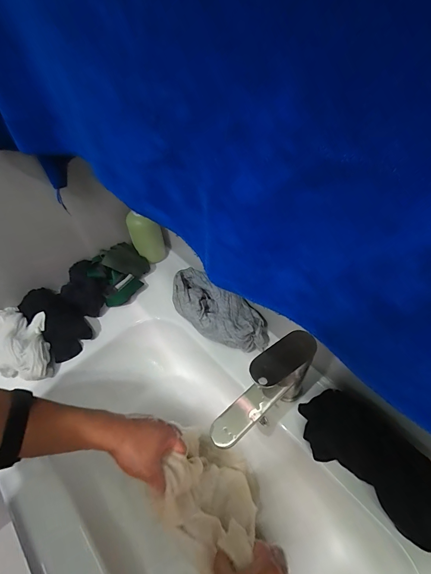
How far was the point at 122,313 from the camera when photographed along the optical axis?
68.8 cm

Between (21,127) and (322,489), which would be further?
(322,489)

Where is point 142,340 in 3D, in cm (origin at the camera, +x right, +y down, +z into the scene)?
(-15.3, 11.2, 66.0)

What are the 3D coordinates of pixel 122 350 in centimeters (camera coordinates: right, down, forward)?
(-19.4, 13.2, 65.4)

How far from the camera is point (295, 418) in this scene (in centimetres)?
53.2

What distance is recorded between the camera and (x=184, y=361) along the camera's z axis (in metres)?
0.681

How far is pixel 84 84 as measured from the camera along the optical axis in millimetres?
330

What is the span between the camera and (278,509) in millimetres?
534

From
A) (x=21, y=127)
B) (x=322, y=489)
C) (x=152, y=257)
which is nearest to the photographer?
(x=21, y=127)

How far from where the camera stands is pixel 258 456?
575 millimetres

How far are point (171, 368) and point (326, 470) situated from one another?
1.131 feet

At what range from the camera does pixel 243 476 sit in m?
0.564

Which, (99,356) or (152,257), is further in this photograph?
(152,257)

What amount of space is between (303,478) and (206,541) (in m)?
0.200

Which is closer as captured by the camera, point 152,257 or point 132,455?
point 132,455

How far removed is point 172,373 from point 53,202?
420 mm

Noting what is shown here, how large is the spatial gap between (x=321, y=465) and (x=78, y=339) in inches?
19.91

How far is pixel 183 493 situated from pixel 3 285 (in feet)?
1.703

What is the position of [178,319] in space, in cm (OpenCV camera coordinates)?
(-7.8, 6.9, 66.8)

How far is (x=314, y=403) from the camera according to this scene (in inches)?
20.62

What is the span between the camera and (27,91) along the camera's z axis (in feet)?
1.114

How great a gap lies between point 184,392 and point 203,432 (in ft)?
0.336

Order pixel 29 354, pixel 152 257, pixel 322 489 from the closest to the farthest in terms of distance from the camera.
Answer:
1. pixel 322 489
2. pixel 29 354
3. pixel 152 257
